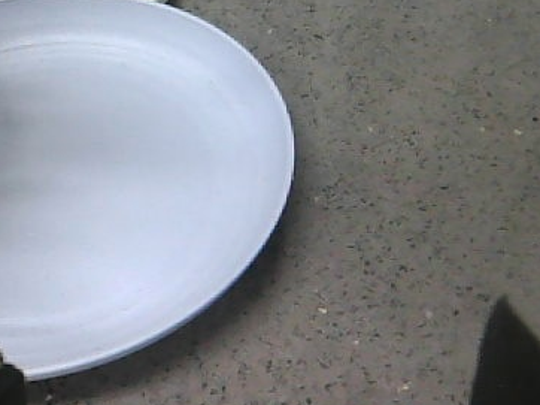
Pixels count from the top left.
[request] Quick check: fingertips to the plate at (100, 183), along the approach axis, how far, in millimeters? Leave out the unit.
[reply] 229
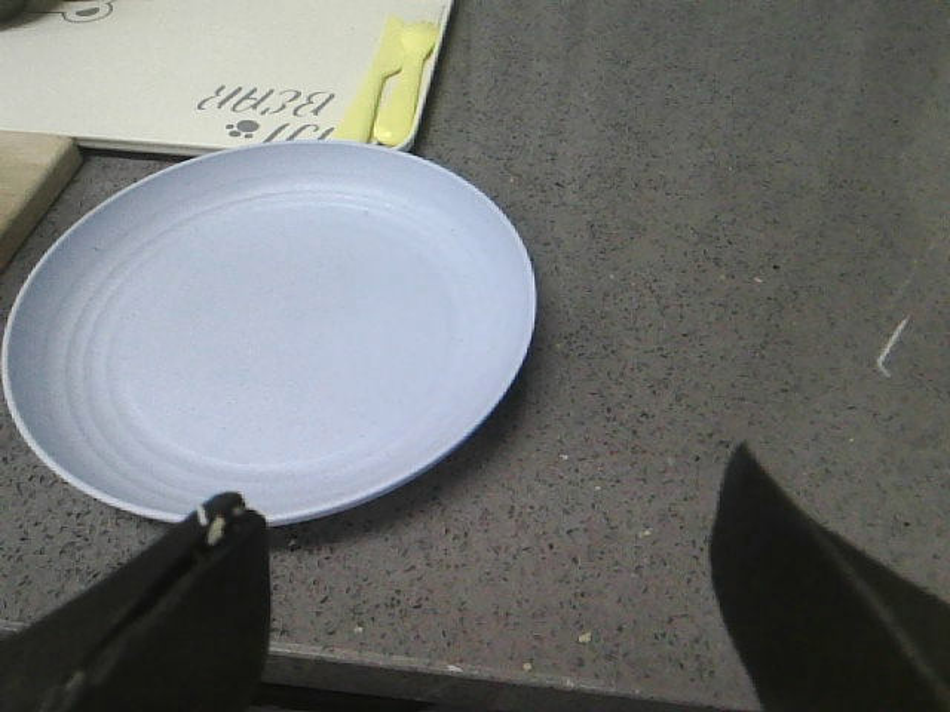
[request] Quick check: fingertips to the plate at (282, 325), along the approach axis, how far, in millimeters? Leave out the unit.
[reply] 232
